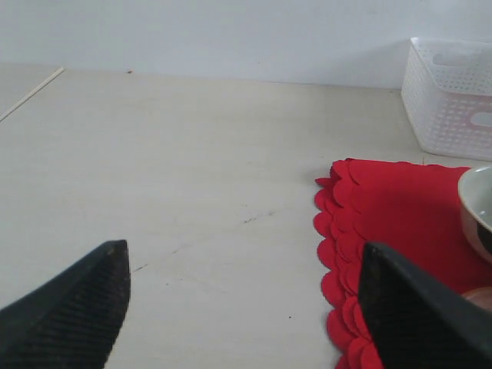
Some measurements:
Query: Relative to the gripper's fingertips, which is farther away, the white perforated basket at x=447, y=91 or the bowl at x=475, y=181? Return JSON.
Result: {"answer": "white perforated basket"}
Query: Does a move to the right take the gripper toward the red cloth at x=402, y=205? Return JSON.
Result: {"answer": true}
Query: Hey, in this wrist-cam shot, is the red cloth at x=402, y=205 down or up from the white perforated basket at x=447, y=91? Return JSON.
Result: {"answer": "down"}
